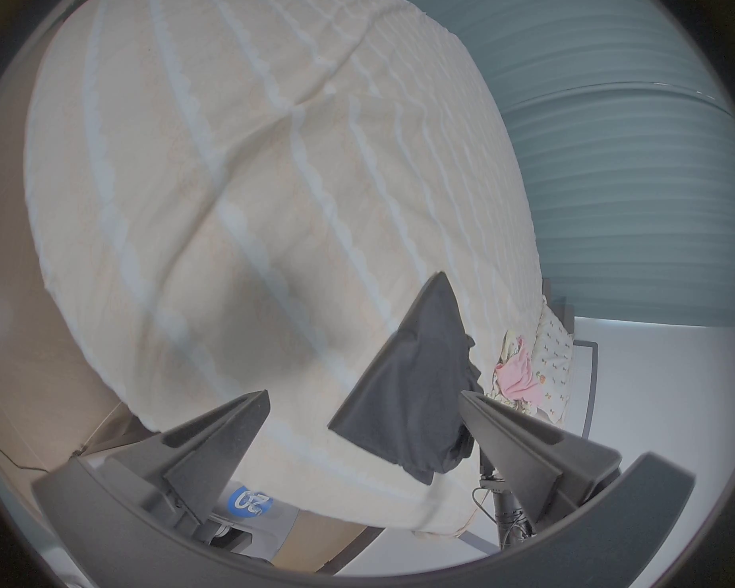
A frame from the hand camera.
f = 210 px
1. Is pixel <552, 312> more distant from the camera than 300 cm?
no
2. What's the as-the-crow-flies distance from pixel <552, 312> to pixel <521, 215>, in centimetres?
about 86.3 cm
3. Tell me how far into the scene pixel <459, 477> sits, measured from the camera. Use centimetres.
about 43.6 cm
